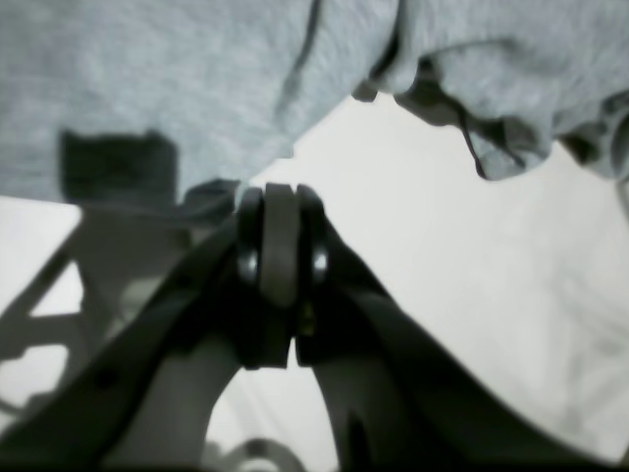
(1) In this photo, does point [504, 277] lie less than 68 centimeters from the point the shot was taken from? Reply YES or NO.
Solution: YES.
